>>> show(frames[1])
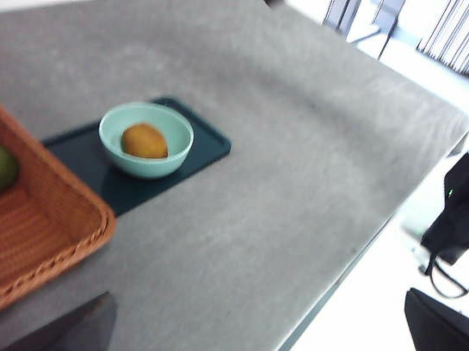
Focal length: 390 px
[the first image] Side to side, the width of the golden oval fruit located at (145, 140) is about 0.059 m.
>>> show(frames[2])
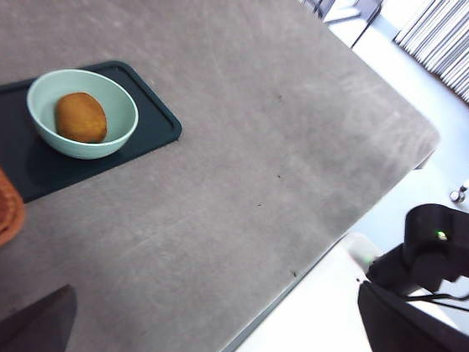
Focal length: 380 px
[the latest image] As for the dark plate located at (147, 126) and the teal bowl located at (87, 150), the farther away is the dark plate.
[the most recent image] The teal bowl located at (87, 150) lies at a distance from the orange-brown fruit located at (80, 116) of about 0.043 m.
